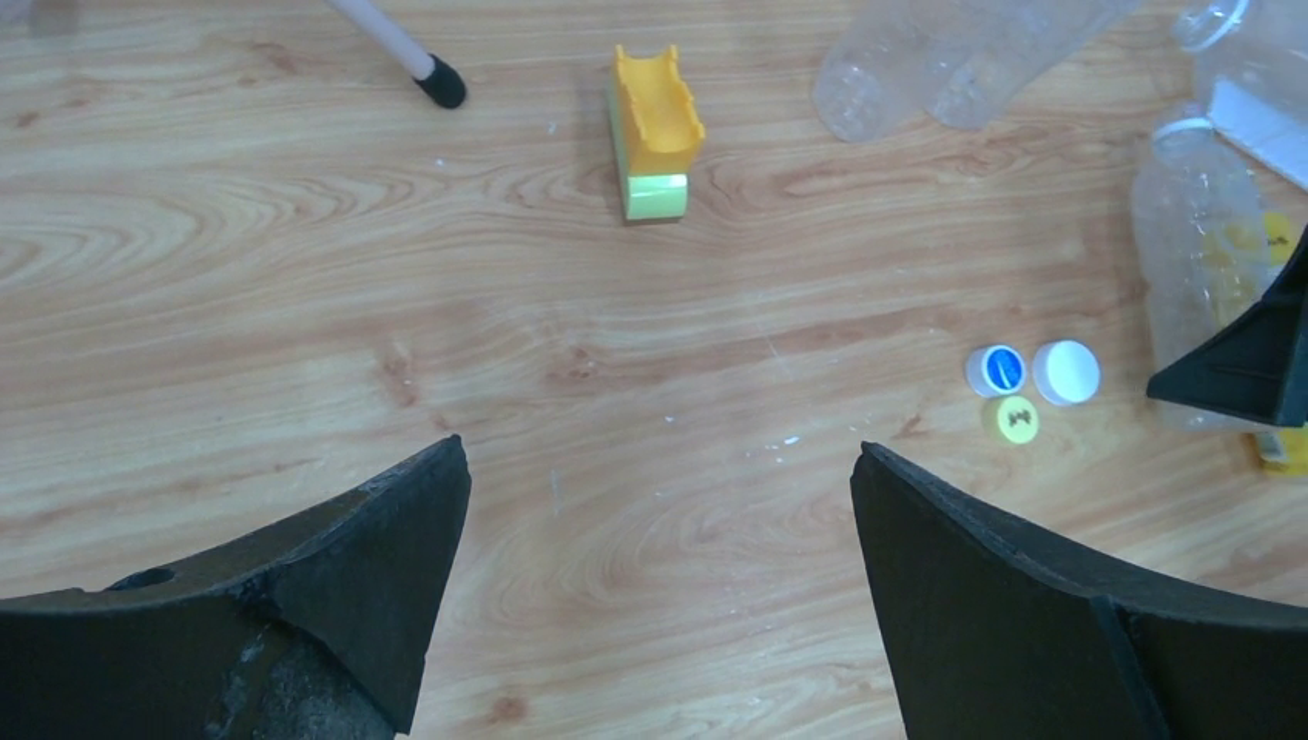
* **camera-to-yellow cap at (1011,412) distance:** 15 in
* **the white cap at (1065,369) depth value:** 16 in
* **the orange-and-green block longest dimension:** 3 in
